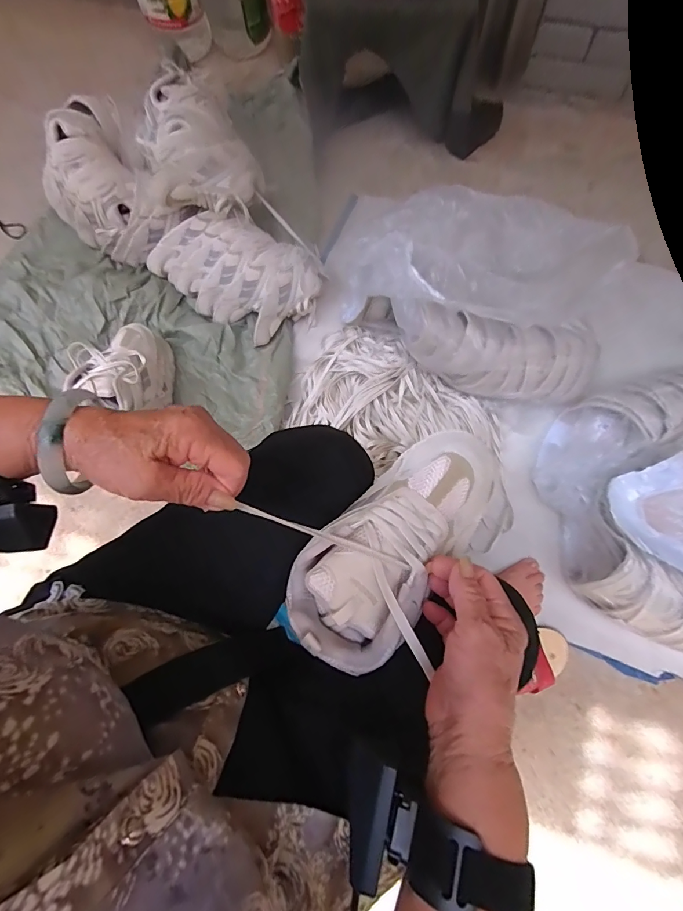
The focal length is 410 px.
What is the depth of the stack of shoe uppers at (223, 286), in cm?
84.7
